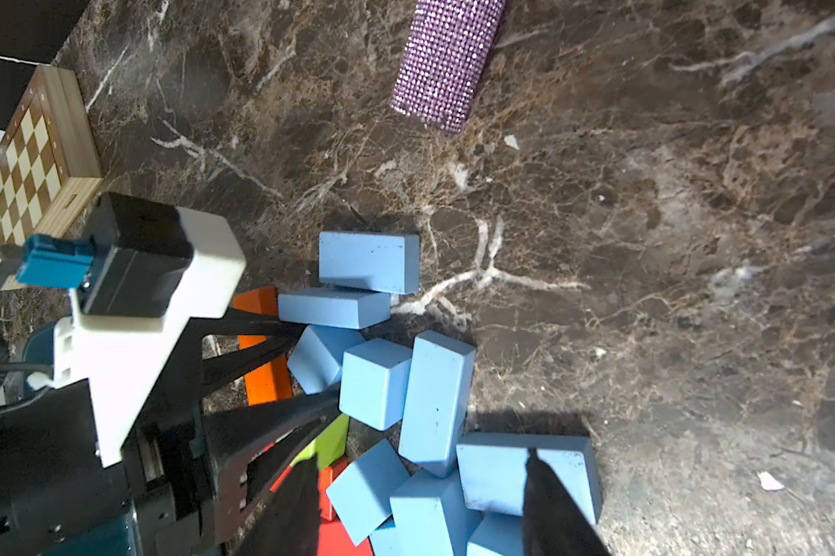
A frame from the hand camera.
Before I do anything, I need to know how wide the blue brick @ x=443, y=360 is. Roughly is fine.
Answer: Roughly 3 cm
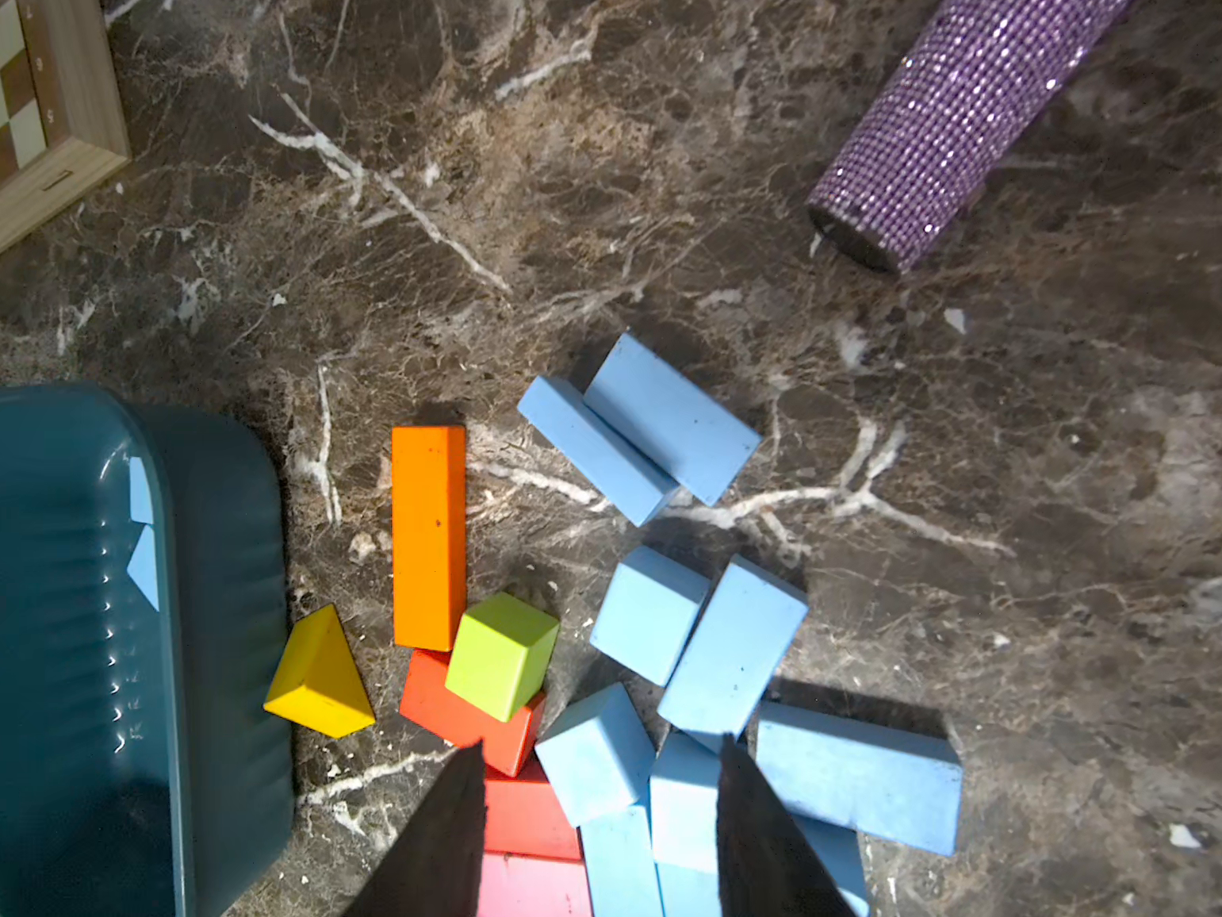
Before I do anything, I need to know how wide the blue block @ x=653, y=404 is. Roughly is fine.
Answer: Roughly 3 cm
